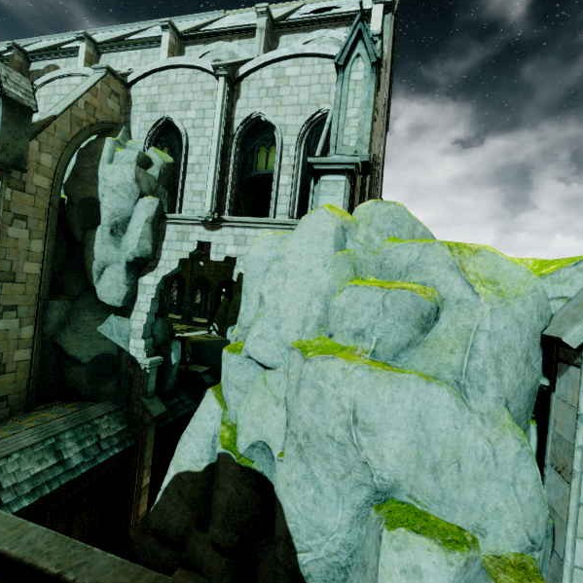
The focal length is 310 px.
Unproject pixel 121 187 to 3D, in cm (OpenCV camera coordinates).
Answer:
(-717, -440, 1327)

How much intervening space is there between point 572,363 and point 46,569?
9.72 meters

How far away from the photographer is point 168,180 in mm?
15063

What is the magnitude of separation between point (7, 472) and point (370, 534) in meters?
11.8

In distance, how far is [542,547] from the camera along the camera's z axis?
4043mm

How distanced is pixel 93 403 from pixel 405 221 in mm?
14606

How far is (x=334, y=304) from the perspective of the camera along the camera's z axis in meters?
5.55

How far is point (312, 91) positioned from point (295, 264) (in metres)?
9.65

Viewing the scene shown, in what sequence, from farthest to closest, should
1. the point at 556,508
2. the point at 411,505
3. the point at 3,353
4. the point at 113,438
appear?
the point at 113,438 > the point at 3,353 > the point at 556,508 > the point at 411,505

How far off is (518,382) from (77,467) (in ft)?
46.2

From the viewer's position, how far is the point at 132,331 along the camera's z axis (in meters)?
14.4

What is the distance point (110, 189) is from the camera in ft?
43.5

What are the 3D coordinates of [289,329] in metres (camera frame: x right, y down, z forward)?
(-0.03, 0.77, 6.30)

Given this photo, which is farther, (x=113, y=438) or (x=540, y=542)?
(x=113, y=438)

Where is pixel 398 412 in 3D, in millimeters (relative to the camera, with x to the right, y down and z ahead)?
(1404, 1574, 4056)

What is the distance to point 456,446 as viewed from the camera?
404 cm

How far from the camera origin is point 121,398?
1453 centimetres

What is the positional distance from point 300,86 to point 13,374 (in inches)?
617

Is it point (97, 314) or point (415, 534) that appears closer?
point (415, 534)

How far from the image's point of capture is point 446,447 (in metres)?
4.04

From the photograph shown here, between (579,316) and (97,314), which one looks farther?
(97,314)

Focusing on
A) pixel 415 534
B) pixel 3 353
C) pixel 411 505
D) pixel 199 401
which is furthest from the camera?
pixel 199 401

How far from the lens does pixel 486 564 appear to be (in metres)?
3.66
